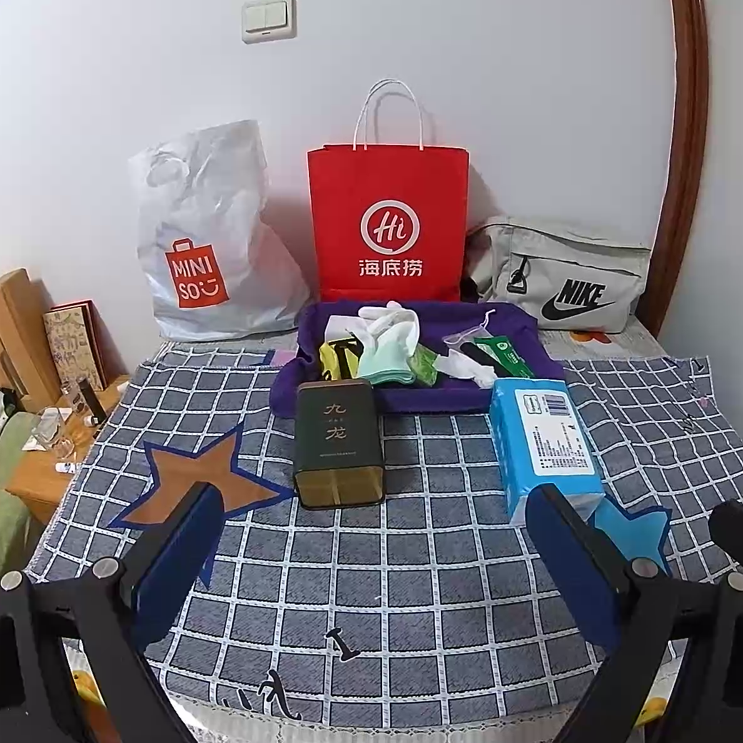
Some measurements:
Q1. Which side of the image, left or right, is nearer to the blue tissue pack at (x=544, y=442)?
A1. right

Q2. A crop window starts centred on the image; to bring it closer to the grey Nike pouch at (x=561, y=276), should it slide left or right?
A2. right

Q3. To fill a windowsill from end to end, which would you need a smaller number of, the dark green tea tin at (x=338, y=442) or the white Miniso bag at (x=206, y=244)?
A3. the white Miniso bag

